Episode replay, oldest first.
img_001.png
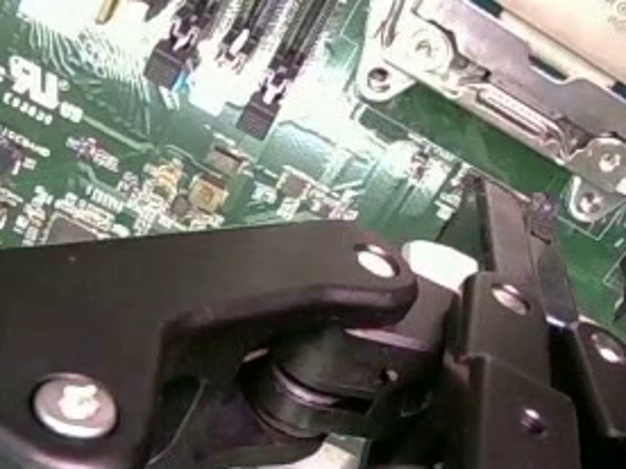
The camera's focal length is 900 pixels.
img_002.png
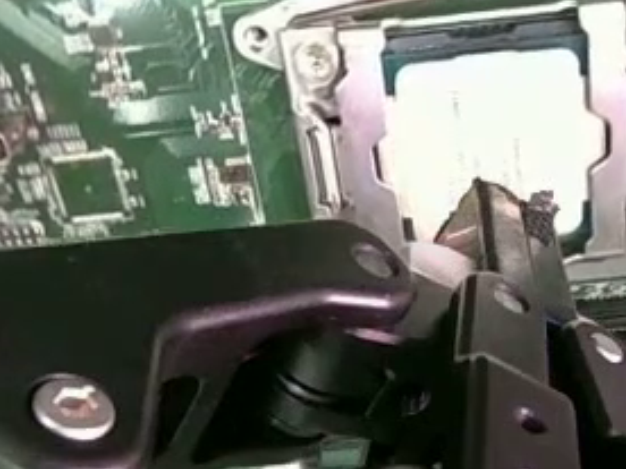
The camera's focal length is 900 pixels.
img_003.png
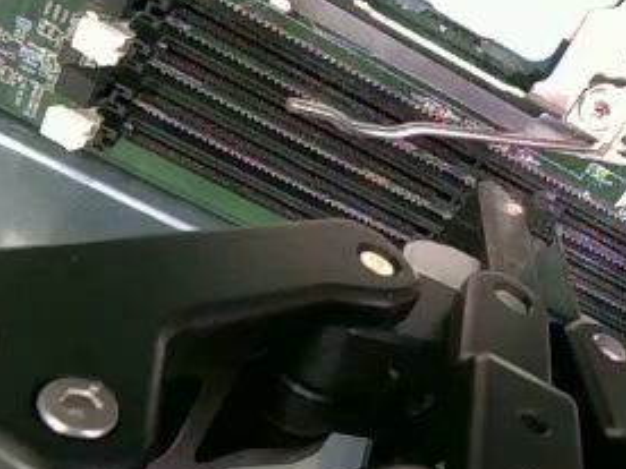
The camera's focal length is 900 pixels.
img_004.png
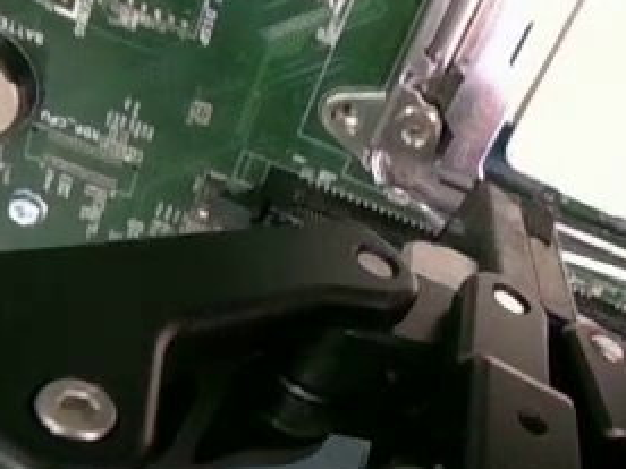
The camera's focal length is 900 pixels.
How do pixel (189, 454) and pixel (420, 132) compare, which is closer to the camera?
Pixel (189, 454).
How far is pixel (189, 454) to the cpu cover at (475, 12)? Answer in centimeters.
Around 9 centimeters.
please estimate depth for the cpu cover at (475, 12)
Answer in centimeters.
Around 15 centimeters.
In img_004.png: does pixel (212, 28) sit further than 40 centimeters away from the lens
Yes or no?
No.
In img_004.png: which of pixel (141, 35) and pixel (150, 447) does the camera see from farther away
Pixel (141, 35).
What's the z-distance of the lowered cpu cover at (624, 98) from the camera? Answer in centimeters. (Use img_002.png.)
Around 18 centimeters.
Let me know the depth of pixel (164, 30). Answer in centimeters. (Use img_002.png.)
Around 20 centimeters.
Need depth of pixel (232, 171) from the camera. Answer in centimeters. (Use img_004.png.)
Around 18 centimeters.
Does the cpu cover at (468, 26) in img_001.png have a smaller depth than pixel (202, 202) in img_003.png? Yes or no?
Yes.
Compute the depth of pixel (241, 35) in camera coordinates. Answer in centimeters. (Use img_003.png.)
Around 19 centimeters.
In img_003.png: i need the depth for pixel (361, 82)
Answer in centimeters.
Around 19 centimeters.
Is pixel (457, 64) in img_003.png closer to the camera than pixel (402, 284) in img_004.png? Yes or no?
No.
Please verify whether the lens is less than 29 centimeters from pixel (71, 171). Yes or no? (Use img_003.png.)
Yes.
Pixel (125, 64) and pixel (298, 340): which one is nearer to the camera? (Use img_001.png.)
Pixel (298, 340).
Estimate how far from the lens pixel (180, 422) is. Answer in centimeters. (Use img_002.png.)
Around 10 centimeters.
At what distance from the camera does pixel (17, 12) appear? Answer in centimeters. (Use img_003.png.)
Around 20 centimeters.
